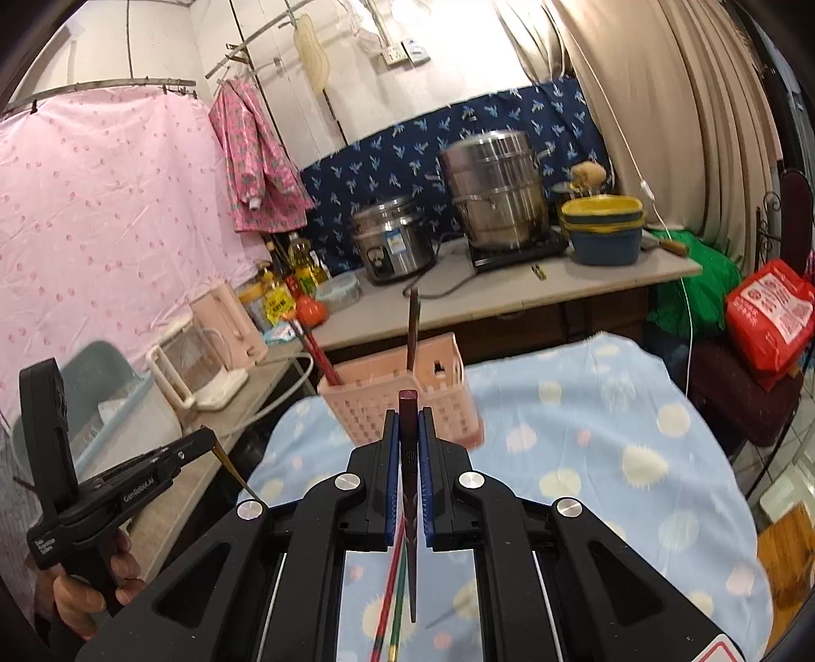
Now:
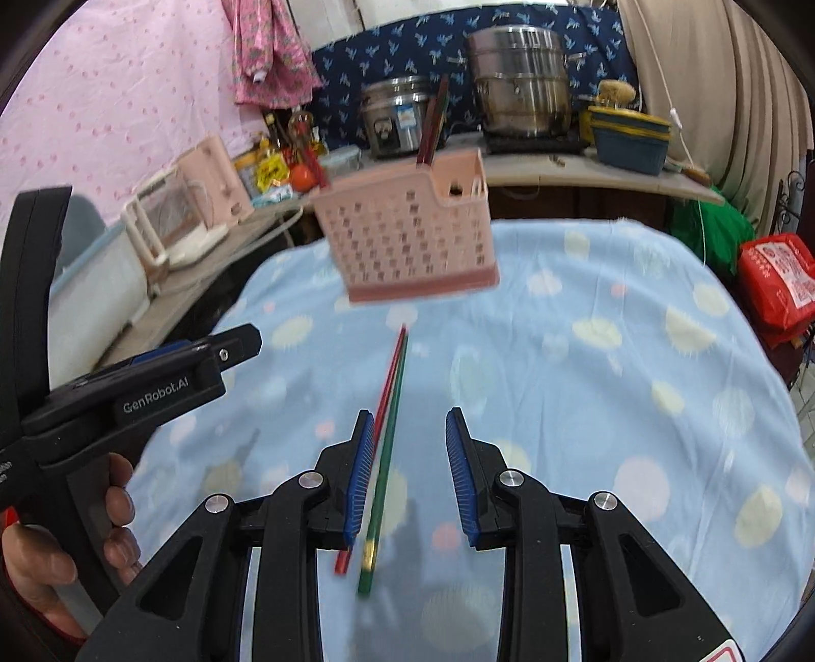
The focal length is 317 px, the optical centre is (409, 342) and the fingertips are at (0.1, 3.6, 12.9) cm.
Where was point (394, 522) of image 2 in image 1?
[407, 633]
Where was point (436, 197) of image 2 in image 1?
[421, 393]
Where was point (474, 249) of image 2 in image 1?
[459, 423]
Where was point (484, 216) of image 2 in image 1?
[464, 398]
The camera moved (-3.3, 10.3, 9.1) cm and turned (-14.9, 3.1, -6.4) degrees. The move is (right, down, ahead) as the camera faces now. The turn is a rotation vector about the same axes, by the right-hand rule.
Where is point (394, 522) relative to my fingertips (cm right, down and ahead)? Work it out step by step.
In image 1: (407, 633)
Lens distortion: too large to triangulate
Depth ~ 18.9 cm
Right of the camera ~ -1.1 cm
Down from the camera ~ 12.2 cm
From the fingertips = (right, down, depth) - fingertips = (-1.1, 12.2, 18.9) - (0.1, 3.6, 12.9) = (-1.2, 8.6, 6.0) cm
Between the fingers? no
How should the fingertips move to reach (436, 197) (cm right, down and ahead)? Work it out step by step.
In image 1: (421, 393)
Lens distortion: too large to triangulate
Depth ~ 28.3 cm
Right of the camera ~ 2.6 cm
Down from the camera ~ -14.1 cm
From the fingertips = (right, down, depth) - fingertips = (2.6, -14.1, 28.3) - (0.1, 3.6, 12.9) = (2.5, -17.7, 15.4) cm
Between the fingers? no
